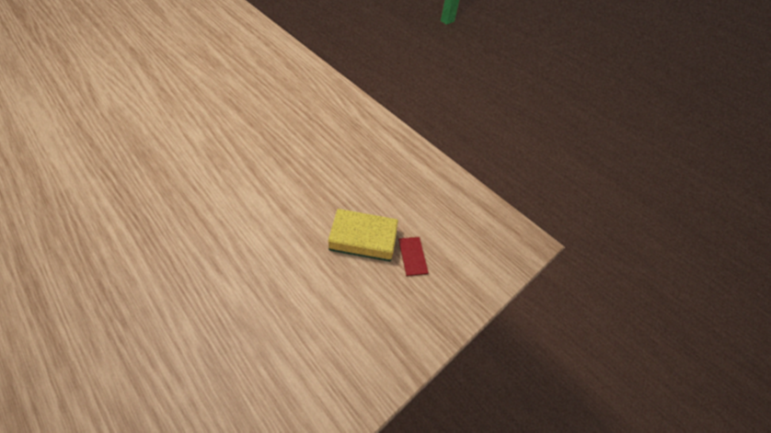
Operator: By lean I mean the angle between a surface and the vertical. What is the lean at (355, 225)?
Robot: 90 degrees
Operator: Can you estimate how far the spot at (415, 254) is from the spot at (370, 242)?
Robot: 0.070 m
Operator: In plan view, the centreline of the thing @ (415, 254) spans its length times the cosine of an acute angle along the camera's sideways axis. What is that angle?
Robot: 81 degrees
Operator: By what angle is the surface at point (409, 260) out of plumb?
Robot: 90 degrees
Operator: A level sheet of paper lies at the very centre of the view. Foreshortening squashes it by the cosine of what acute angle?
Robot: 38 degrees
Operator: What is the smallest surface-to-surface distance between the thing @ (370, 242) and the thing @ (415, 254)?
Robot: 0.005 m
